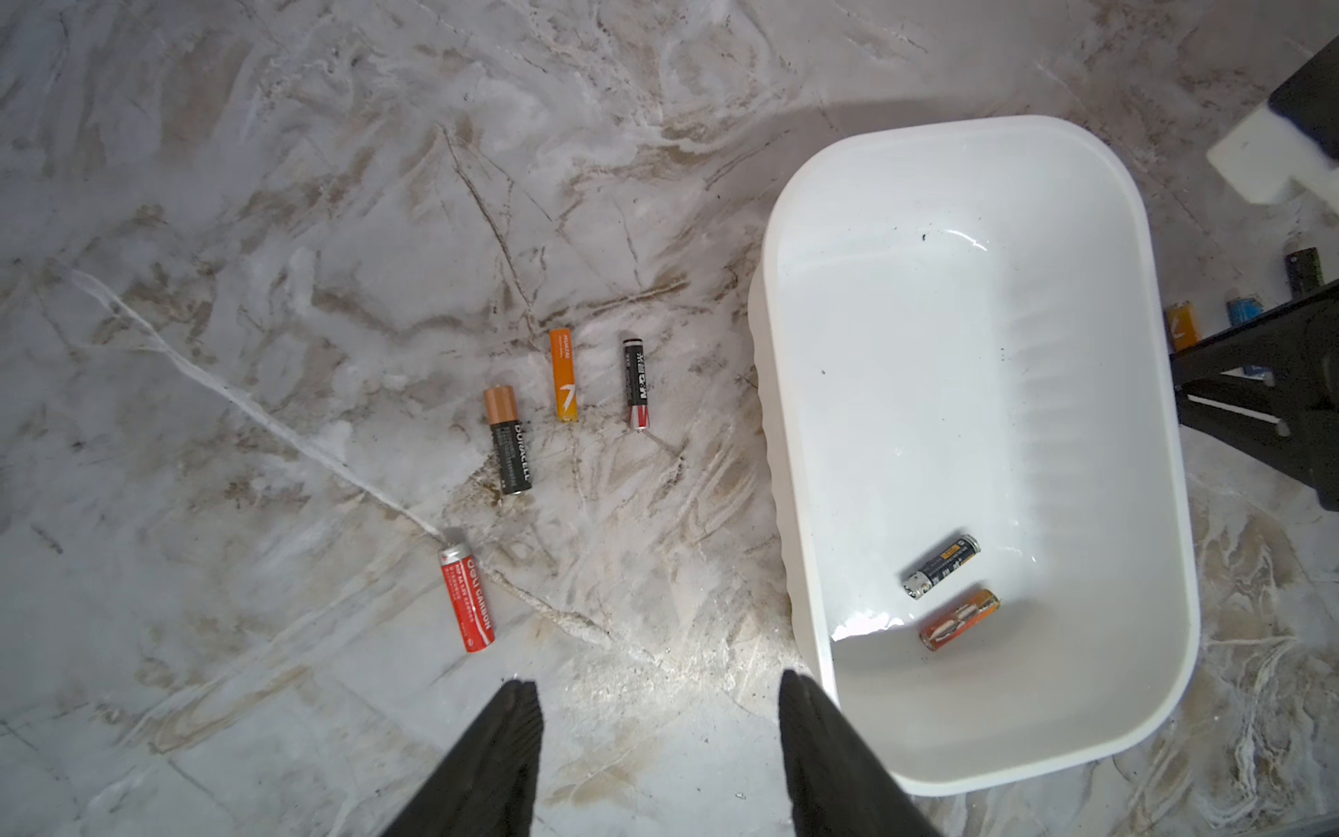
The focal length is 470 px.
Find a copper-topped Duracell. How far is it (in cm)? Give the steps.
Location: (499, 399)
Edge pixels: (497, 387), (518, 492)
Apparent size = sqrt((518 - 497)^2 + (492 - 387)^2) = 107 px
Real size: about 4.8 cm
Distance = focal length * real size / apparent size = 470 * 4.8 / 107 = 21.1 cm
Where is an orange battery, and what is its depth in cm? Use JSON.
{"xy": [565, 373], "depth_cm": 22.9}
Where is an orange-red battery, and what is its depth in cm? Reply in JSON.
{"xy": [457, 562], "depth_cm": 22.0}
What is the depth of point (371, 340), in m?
0.229
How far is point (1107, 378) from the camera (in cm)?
21.4
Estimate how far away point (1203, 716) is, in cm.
26.9
